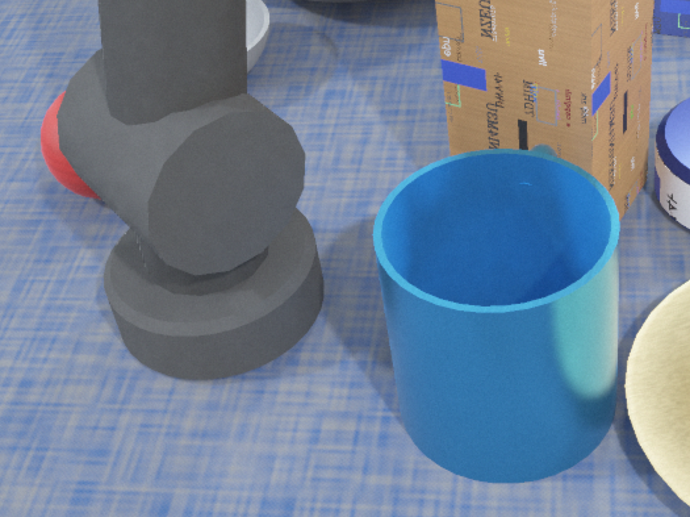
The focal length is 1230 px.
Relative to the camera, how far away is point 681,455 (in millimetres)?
458

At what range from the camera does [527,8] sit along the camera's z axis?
0.483 meters

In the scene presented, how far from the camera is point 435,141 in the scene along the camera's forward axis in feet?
2.098

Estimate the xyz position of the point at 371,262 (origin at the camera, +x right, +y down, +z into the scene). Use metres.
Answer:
(0.012, 0.002, 0.578)

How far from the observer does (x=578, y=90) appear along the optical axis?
1.625 ft

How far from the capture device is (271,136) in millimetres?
480

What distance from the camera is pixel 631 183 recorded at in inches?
22.57

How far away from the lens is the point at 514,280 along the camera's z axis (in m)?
0.520

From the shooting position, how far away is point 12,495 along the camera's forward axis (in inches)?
19.89

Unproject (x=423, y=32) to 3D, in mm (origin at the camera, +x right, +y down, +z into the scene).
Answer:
(46, -133, 718)

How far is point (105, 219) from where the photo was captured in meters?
0.628
